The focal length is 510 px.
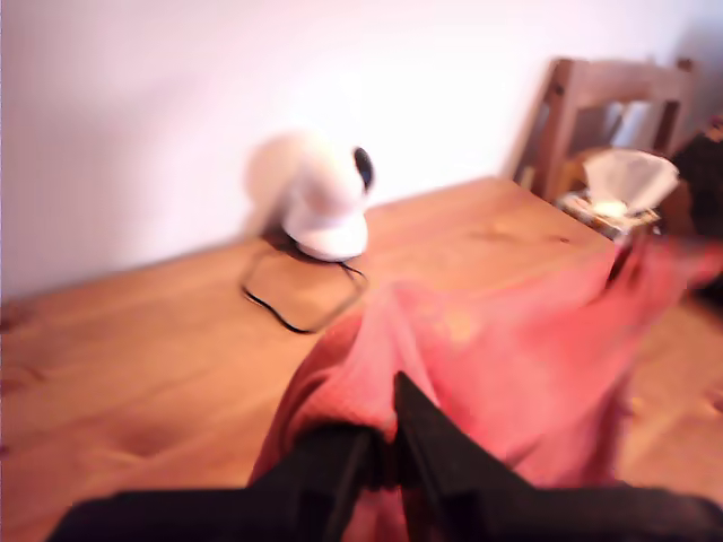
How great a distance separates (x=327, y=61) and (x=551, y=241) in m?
0.352

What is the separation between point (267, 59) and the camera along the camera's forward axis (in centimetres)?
44.3

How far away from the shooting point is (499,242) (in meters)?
0.623

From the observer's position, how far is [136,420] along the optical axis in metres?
0.356

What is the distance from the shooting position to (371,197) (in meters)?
0.630

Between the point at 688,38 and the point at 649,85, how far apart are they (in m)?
0.148

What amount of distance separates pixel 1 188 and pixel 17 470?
205 millimetres

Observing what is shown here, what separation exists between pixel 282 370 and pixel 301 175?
0.661ft

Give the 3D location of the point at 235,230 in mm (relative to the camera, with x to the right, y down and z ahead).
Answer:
(-146, -53, 537)

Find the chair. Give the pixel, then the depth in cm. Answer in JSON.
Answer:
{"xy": [621, 82], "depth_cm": 78.3}

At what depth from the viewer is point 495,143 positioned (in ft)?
2.370

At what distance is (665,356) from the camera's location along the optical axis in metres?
0.501

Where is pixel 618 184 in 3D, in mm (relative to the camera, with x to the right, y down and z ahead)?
(362, -144, 763)

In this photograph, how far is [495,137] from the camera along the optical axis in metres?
0.713

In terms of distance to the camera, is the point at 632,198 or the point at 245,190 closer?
the point at 245,190

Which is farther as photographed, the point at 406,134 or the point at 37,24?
the point at 406,134

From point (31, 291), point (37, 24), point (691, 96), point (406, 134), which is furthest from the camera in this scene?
point (691, 96)

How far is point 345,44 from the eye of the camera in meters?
0.483
